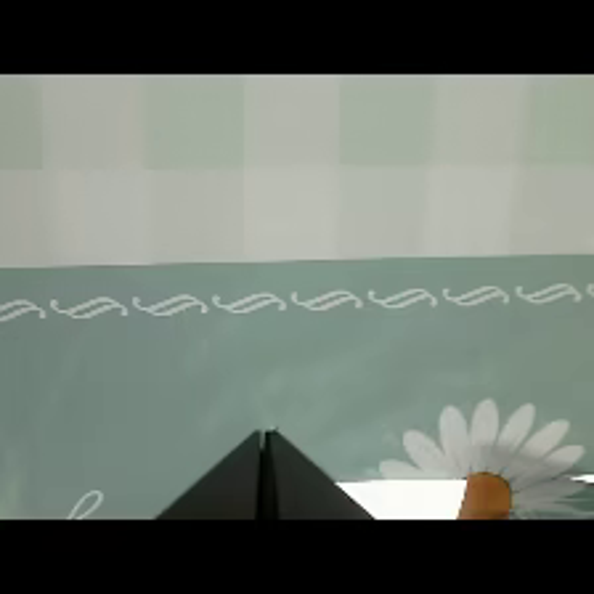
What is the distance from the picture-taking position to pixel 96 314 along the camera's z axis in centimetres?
30.5

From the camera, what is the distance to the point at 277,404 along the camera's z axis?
13.01 inches

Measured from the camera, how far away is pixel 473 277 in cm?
32.0

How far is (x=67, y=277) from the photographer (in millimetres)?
297

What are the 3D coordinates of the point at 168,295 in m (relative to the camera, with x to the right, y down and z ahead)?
(-0.045, -0.017, 0.306)

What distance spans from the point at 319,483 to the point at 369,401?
19.1 cm

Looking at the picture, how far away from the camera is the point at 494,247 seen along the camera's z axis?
0.32 metres

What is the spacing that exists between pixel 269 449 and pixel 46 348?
0.17 metres

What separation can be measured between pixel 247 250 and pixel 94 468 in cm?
14.3

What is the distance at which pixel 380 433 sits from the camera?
0.34 m

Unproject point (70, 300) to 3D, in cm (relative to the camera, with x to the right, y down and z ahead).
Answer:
(-9.3, -1.4, 30.1)

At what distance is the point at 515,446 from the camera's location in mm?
355

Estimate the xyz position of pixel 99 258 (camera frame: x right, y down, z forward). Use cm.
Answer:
(-7.7, -3.5, 29.5)

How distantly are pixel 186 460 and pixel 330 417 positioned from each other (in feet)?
0.27

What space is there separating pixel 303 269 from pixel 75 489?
17.1 centimetres

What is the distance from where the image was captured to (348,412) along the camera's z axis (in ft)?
1.10

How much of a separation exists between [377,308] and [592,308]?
12.0 centimetres

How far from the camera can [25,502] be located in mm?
329
